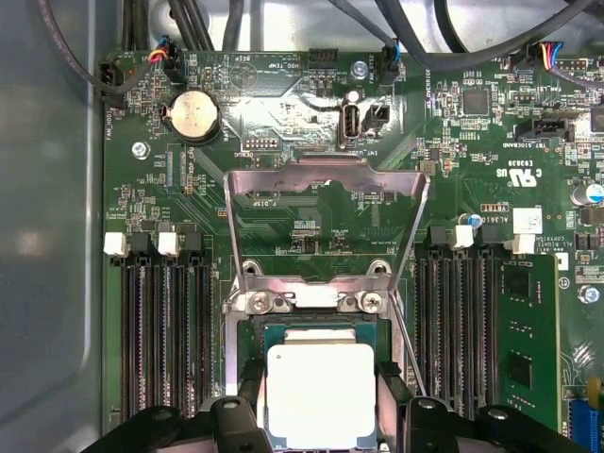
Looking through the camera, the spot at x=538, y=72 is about 166mm away.
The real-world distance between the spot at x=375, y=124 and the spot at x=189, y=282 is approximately 103mm.
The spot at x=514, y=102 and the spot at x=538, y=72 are 18mm apart.
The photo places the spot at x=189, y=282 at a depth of 156mm.
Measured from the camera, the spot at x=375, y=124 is 158mm away.
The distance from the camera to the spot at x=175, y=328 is 156mm.
